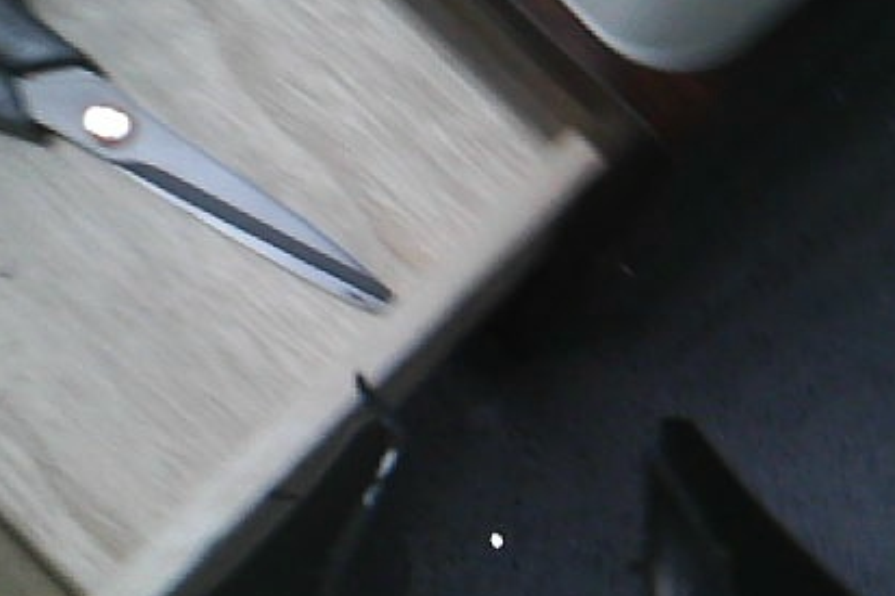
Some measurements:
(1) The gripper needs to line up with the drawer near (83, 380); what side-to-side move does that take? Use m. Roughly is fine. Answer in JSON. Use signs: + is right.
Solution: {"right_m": -0.10}
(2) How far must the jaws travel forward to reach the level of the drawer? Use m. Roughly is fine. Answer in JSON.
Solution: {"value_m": 0.11}
